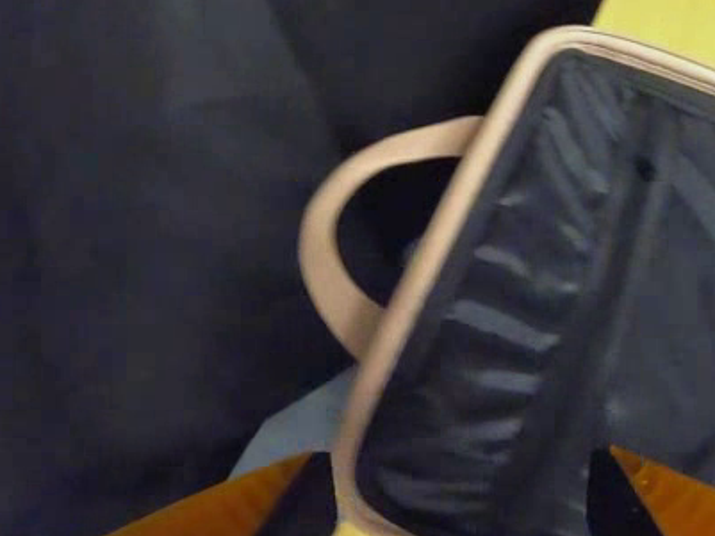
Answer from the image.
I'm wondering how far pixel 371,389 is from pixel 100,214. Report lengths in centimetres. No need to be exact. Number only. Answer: 26
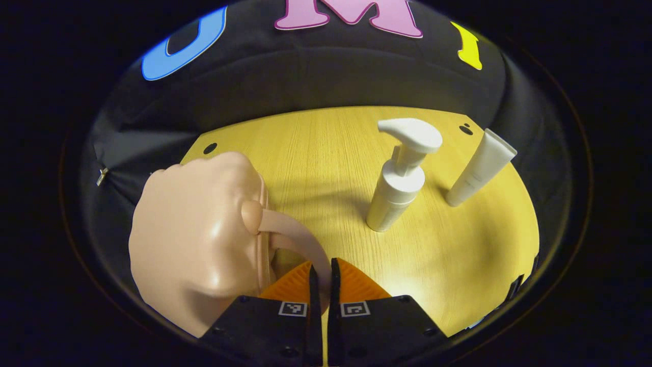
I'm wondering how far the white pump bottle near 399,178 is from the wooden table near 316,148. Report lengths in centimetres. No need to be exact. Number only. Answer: 25
